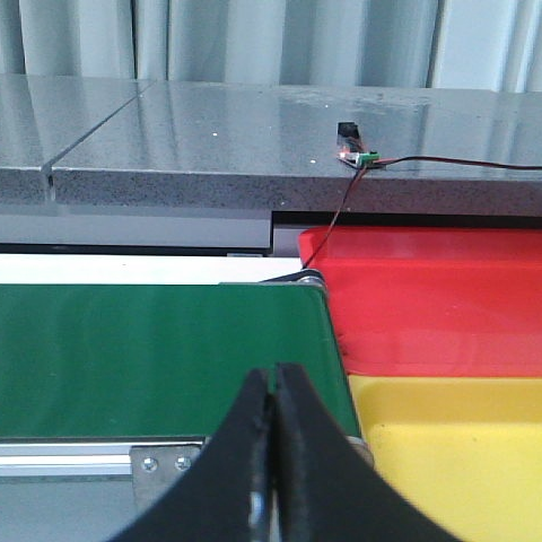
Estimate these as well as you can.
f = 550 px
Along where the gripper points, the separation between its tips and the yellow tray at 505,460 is 0.183 m.
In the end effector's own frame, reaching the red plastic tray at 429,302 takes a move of 0.144 m to the right, 0.152 m down and 0.379 m forward.
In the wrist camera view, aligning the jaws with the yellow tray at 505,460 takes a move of 0.140 m to the right and 0.166 m down.
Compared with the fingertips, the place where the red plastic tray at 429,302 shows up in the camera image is higher.
